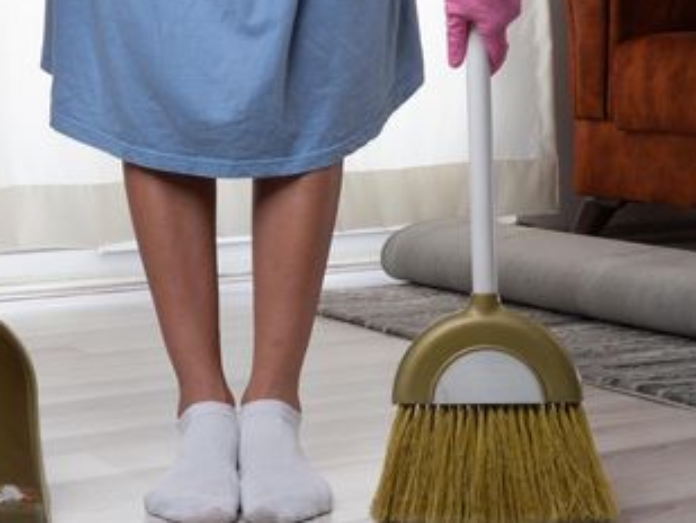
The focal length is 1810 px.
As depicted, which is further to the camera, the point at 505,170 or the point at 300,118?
the point at 505,170

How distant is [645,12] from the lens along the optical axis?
346cm

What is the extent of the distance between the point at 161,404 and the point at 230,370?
0.26m

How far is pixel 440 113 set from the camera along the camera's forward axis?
12.0 feet

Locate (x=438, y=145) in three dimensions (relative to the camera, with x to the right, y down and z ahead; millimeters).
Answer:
(181, -233, 3662)

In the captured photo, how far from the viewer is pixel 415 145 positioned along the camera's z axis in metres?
3.64

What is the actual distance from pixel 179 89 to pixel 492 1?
0.29 m

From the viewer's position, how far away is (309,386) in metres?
2.32

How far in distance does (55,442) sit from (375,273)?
1.49m

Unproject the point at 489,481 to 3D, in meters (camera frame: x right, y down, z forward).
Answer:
(0.12, 0.19, 1.58)

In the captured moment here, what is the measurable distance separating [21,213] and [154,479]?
143 cm

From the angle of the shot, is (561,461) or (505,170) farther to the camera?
(505,170)

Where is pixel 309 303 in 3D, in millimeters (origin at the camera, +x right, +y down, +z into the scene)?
(-36, 40, 1724)

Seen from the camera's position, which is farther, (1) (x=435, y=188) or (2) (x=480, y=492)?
(1) (x=435, y=188)

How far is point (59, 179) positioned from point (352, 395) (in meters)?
1.11

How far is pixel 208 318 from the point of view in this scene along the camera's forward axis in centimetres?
173

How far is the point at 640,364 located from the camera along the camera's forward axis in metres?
2.42

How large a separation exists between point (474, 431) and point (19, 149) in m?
1.77

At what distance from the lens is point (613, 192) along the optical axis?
350 cm

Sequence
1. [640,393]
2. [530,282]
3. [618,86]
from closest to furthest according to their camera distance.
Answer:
[640,393], [530,282], [618,86]

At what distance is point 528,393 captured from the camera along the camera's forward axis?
1558mm

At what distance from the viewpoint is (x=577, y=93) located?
352 centimetres

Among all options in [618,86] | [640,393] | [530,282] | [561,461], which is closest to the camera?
[561,461]
